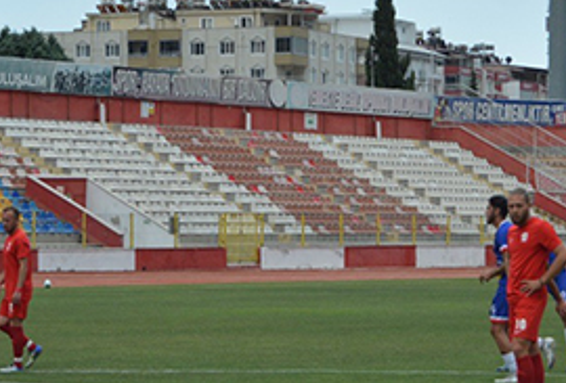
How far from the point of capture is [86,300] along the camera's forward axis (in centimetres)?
3331

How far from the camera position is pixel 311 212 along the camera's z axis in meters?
57.6

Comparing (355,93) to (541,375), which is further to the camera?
(355,93)

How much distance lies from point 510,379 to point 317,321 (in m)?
10.1

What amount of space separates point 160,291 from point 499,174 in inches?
1376

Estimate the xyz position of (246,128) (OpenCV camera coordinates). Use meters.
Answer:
(-1.61, -2.75, 67.26)

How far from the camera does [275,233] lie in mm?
53647

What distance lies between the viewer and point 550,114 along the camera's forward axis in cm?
7693

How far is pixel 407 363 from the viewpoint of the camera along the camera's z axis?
19.2 m

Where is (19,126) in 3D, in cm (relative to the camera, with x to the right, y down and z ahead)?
(-985, -244, 5733)

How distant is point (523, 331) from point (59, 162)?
42.4 meters

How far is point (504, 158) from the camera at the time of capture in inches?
2799

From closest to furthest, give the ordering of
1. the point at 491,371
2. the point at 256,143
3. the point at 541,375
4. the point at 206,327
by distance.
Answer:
the point at 541,375 → the point at 491,371 → the point at 206,327 → the point at 256,143

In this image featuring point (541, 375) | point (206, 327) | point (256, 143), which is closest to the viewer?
point (541, 375)

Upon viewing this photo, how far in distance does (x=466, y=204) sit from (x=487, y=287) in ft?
83.4

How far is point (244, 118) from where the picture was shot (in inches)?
2658

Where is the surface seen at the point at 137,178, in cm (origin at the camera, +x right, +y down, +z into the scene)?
(-527, -46, 5556)

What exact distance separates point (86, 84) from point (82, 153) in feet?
17.8

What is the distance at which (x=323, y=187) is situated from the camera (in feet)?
203

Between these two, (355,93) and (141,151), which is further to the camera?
(355,93)

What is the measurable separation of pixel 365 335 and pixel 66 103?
1537 inches

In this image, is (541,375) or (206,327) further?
(206,327)

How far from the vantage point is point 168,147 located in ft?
199
